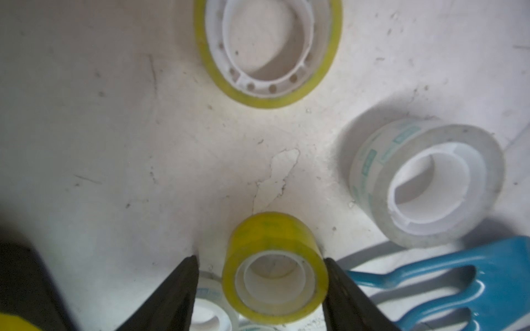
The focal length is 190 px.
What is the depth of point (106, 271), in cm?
10.1
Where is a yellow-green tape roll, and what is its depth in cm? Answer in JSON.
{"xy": [275, 271], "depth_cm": 9.9}
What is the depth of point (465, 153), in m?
0.065
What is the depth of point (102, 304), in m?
0.108
